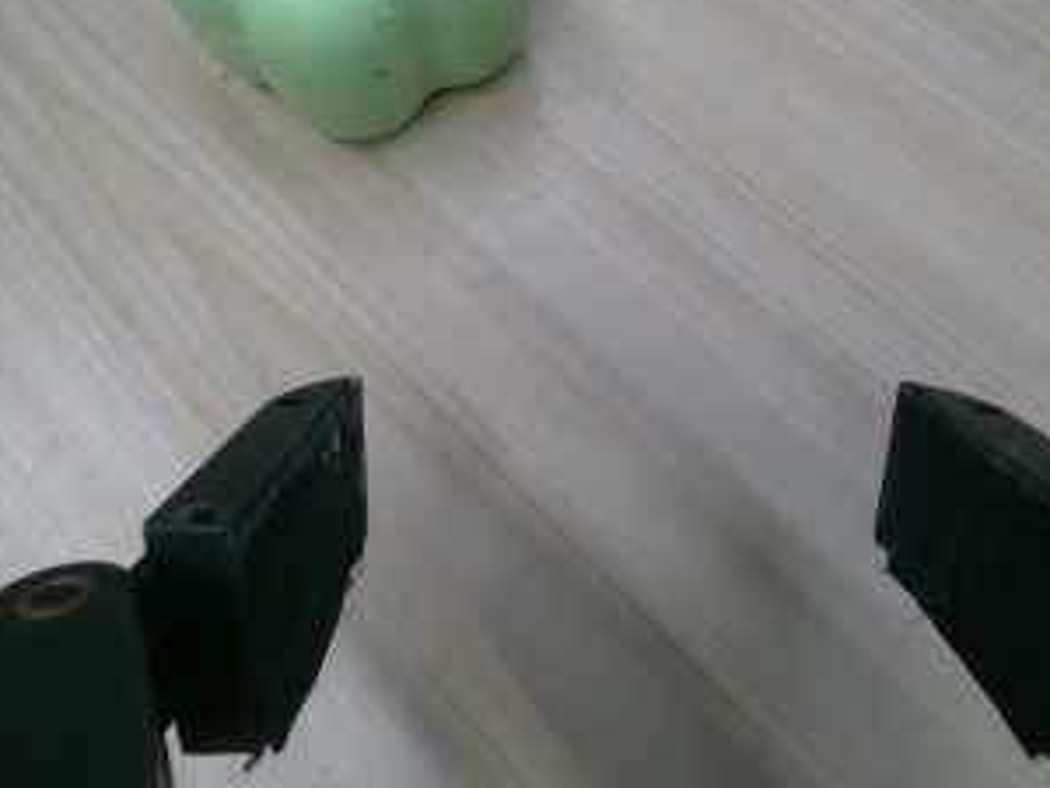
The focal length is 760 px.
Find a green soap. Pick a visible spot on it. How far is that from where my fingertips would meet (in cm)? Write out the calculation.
Where the fingertips would meet: pixel (608, 411), depth ~ 11.2 cm
Green soap: pixel (362, 26), depth ~ 12.0 cm
Forward = object depth - fingertip depth = 12.0 - 11.2 = 0.8 cm
Right of the fingertips ~ -3.8 cm
Down from the fingertips ~ -6.1 cm
Straight-line distance = sqrt(forward**2 + right**2 + down**2) = sqrt(0.8**2 + (-3.8)**2 + (-6.1)**2) = 7.2 cm
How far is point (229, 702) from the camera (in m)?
0.066
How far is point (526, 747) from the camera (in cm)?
11.9
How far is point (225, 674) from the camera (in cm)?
6.5
